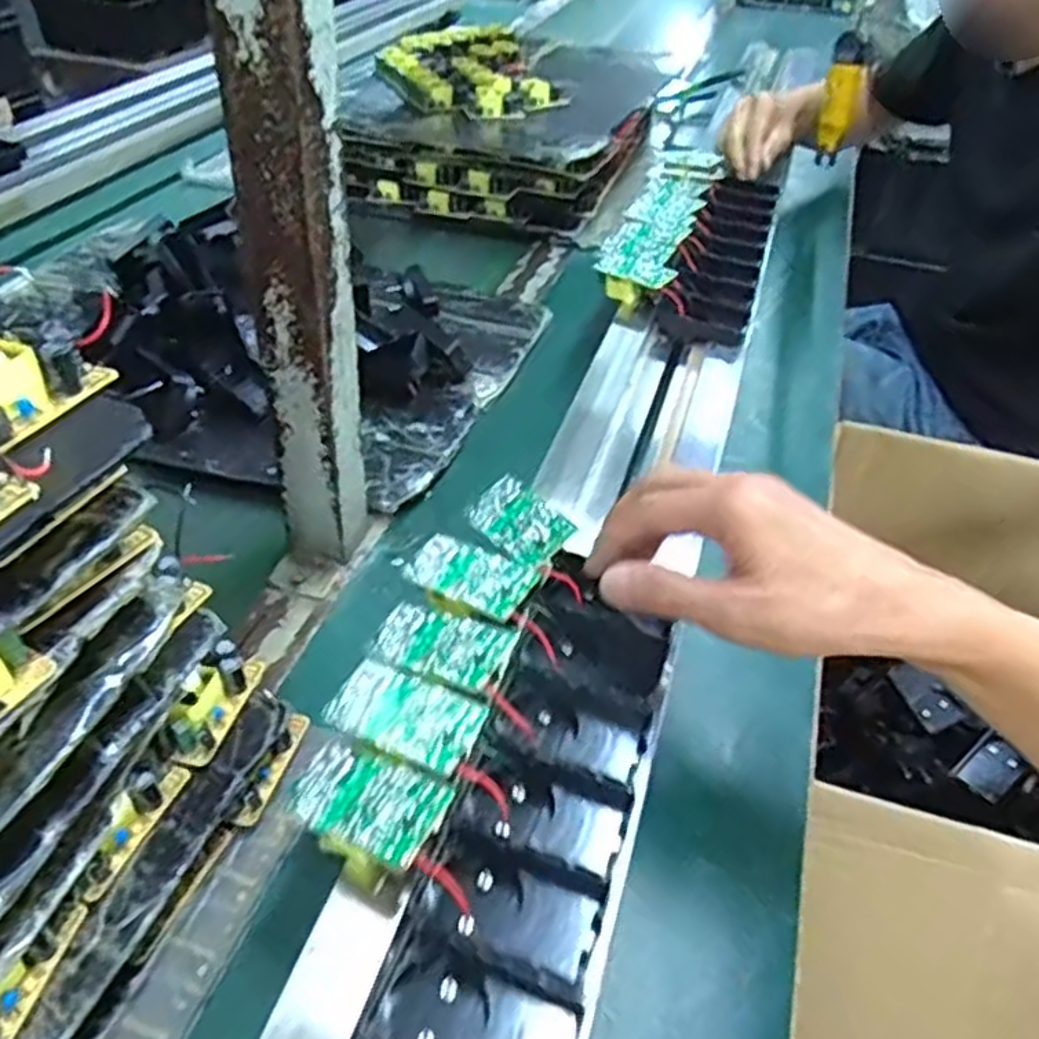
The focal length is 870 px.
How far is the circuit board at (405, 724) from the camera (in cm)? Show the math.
Opposite edges: (339, 689), (474, 744)
Physical span ≈ 6.3 cm
Span in pixels = sqrt((474 - 339)^2 + (744 - 689)^2) = 146 px
Depth = focal length * physical span / span in pixels = 870 * 6.3 / 146 = 37.5 cm
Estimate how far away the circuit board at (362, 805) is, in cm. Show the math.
Opposite edges: (300, 773), (434, 833)
Physical span ≈ 5.8 cm
Span in pixels = sqrt((434 - 300)^2 + (833 - 773)^2) = 147 px
Depth = focal length * physical span / span in pixels = 870 * 5.8 / 147 = 34.3 cm
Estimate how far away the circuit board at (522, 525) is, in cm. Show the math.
Opposite edges: (480, 495), (557, 552)
Physical span ≈ 5.2 cm
Span in pixels = sqrt((557 - 480)^2 + (552 - 495)^2) = 96 px
Depth = focal length * physical span / span in pixels = 870 * 5.2 / 96 = 47.1 cm
